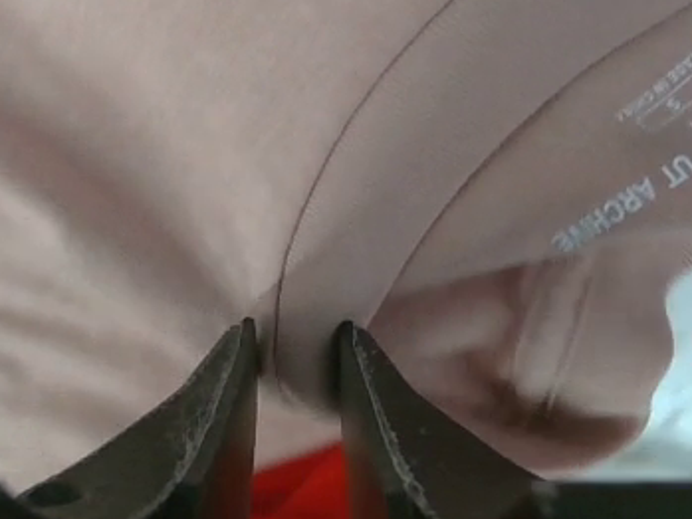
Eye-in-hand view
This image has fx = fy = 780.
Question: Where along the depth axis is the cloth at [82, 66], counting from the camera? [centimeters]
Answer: About 13.8cm.

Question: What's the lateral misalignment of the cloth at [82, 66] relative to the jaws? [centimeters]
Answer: 3.8cm left.

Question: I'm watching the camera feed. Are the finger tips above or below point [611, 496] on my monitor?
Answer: Above.

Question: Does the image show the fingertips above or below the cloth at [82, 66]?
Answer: Below.

